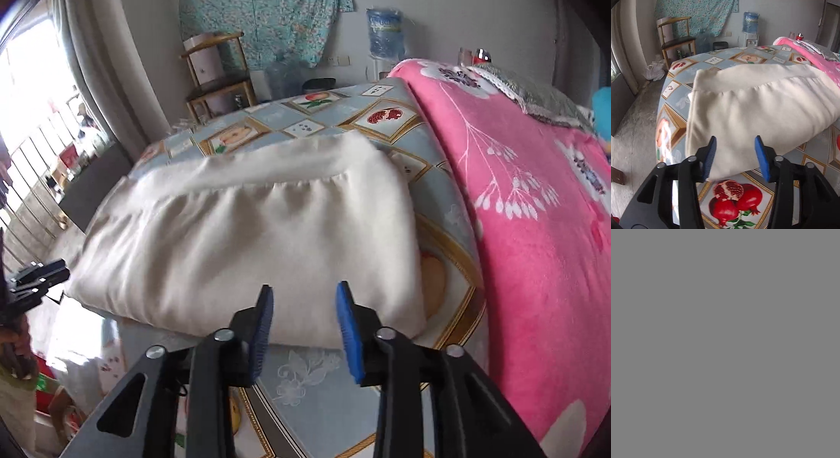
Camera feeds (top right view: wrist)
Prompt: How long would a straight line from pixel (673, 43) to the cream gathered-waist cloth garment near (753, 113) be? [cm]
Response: 125.0

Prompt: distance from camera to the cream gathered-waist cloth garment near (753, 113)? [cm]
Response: 18.6

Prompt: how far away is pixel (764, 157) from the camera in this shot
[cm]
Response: 7.9

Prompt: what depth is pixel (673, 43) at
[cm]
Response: 91.6

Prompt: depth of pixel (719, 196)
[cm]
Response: 13.0

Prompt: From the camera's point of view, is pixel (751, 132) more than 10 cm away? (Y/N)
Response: Y

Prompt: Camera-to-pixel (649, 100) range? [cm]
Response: 95.3

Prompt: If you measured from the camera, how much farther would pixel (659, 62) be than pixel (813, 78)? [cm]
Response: 88.4

